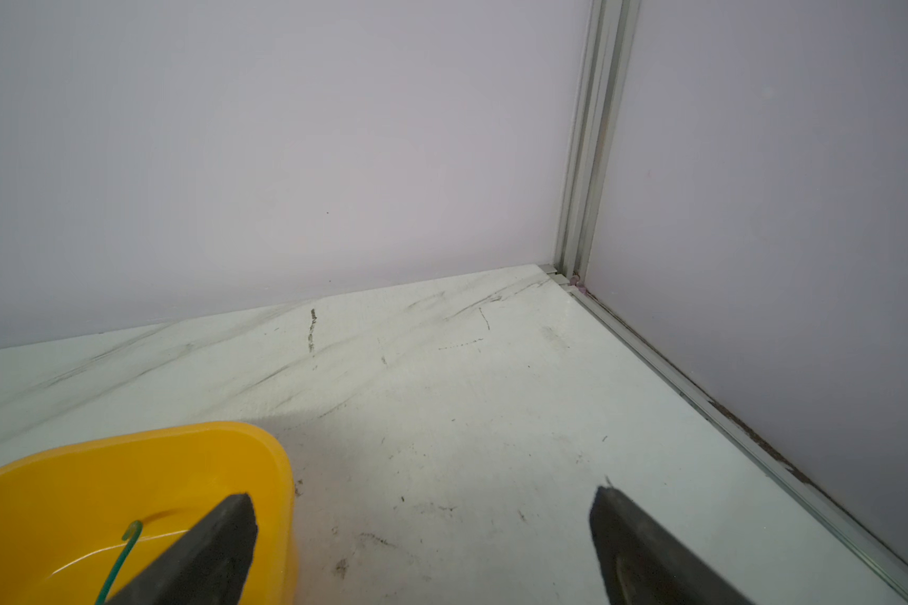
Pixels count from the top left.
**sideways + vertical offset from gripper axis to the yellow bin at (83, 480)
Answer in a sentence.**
In the tool frame, pointing the fingers straight at the yellow bin at (83, 480) calls for a shift of 6.5 in to the left and 2.5 in down.

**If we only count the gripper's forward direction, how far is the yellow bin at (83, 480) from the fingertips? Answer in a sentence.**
To be level with the yellow bin at (83, 480), the gripper must still advance 2.4 in.

